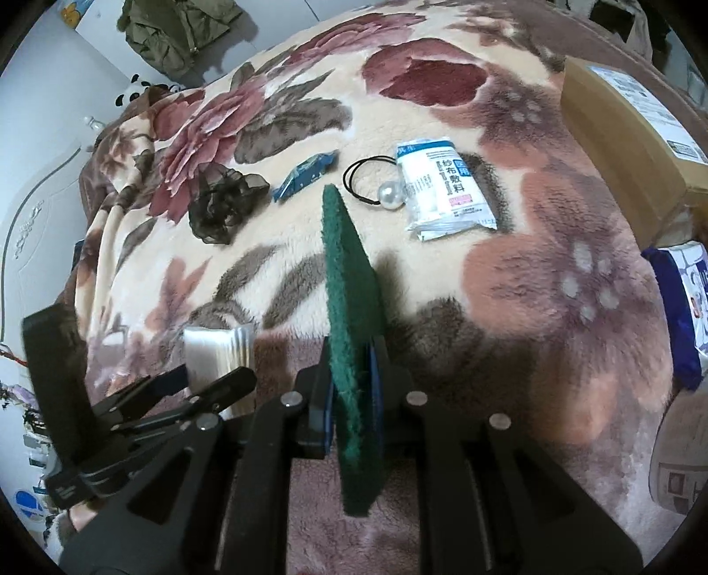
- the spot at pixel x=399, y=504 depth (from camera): 0.13 m
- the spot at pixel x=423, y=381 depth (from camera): 0.16 m
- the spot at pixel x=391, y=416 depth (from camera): 0.07 m
